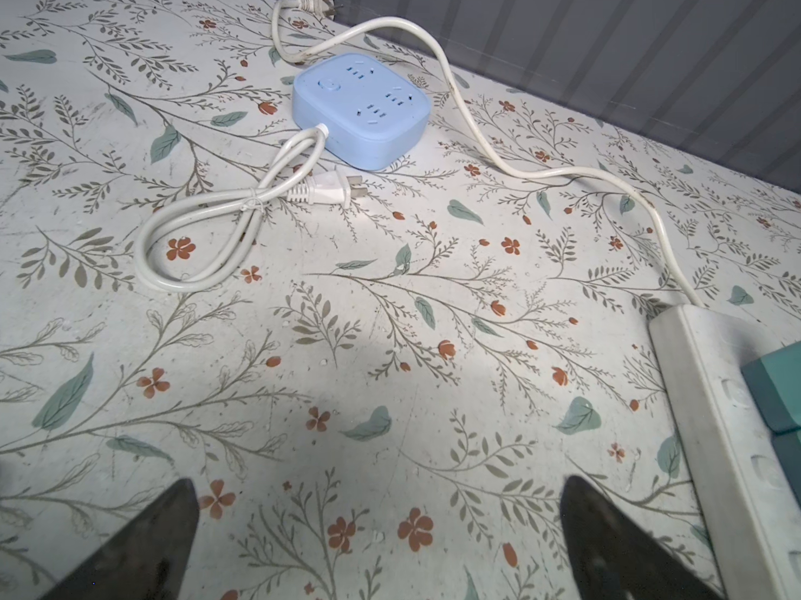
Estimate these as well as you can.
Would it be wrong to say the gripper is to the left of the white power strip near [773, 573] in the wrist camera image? no
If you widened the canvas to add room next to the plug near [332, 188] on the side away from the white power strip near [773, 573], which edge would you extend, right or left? left
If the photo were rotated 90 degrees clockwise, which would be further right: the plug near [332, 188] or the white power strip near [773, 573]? the plug
